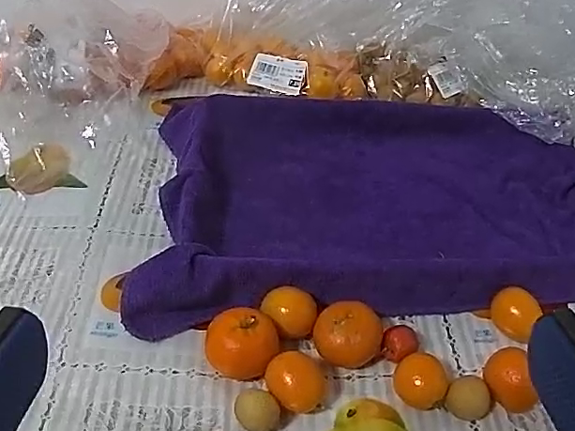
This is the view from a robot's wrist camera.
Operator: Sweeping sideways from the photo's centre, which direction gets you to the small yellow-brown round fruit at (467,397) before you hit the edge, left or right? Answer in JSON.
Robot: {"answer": "right"}
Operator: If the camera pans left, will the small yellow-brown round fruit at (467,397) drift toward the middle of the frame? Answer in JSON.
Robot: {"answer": "no"}
